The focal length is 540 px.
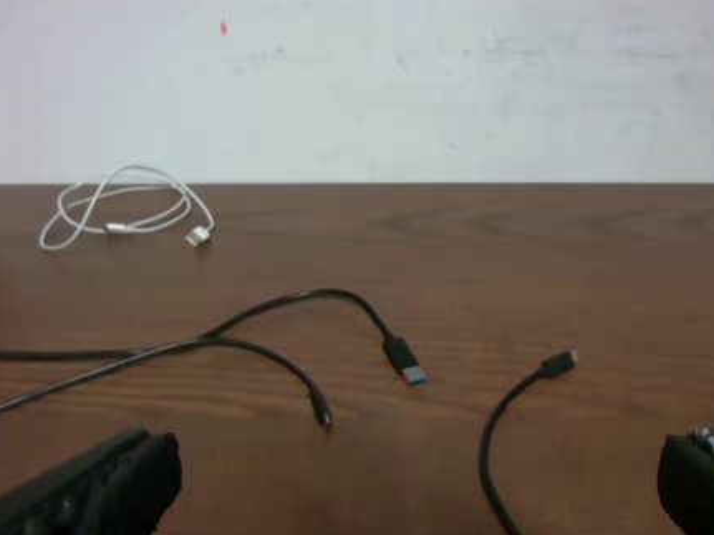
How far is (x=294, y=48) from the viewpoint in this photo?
55.7cm

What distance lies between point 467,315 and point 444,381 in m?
0.072

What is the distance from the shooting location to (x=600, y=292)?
1.333 ft

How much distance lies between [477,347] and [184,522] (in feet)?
0.665

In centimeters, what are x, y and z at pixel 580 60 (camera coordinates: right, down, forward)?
(22.8, -21.1, 52.3)

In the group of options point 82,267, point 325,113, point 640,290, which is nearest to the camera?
point 640,290

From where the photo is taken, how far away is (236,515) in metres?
0.273

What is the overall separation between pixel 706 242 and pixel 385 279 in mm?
299

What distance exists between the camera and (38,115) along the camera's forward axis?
2.066 ft

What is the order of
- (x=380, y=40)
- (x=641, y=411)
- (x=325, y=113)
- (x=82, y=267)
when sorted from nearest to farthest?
(x=641, y=411) < (x=82, y=267) < (x=380, y=40) < (x=325, y=113)

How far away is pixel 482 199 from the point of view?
561 mm

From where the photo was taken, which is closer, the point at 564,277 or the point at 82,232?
the point at 564,277

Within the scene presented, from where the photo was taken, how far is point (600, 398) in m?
0.314

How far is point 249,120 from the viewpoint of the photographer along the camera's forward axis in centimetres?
60.0

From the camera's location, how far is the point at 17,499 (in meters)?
0.072

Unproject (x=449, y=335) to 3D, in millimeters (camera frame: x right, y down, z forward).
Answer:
(67, 48, 378)

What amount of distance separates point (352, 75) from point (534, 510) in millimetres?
451

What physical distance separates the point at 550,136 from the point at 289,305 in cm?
34.4

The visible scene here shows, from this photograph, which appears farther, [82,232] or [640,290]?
[82,232]

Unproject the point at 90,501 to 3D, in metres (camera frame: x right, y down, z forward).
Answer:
(-0.037, 0.033, 0.081)

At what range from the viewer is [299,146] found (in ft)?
1.994

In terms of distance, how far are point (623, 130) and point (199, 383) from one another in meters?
0.487
